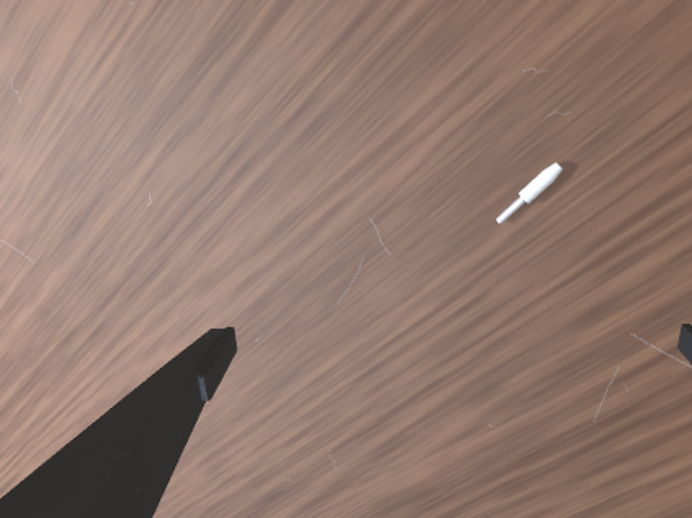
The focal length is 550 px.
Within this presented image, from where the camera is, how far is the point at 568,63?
0.793ft

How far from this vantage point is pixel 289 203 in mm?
323

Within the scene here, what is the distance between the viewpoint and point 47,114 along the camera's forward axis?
0.372 metres

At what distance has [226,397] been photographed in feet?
1.289

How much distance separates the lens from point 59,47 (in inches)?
13.81

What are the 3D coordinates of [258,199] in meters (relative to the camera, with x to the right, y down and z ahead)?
(-0.052, -0.036, 0.330)

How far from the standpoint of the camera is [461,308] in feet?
0.991

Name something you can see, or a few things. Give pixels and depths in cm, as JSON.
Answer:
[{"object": "plug", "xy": [532, 190], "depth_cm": 25.9}]

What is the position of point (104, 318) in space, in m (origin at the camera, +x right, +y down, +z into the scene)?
(-0.174, 0.042, 0.413)

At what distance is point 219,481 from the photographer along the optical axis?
1.389 feet

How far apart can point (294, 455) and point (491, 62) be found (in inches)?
11.24

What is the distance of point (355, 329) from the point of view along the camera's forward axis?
0.334m
